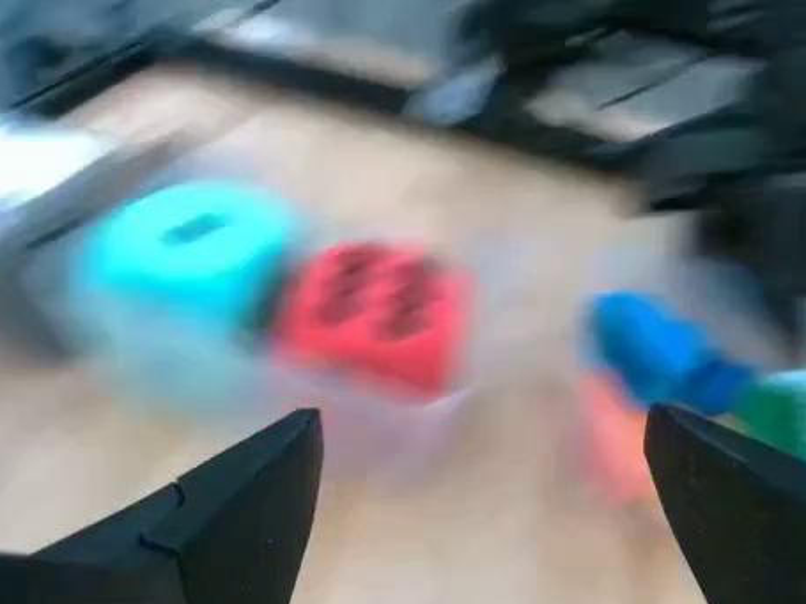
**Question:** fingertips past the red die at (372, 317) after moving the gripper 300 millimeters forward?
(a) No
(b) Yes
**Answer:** (b)

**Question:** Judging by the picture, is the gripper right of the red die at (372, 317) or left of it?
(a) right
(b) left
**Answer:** (a)

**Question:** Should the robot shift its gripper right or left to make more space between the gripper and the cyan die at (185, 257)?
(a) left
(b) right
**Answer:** (b)

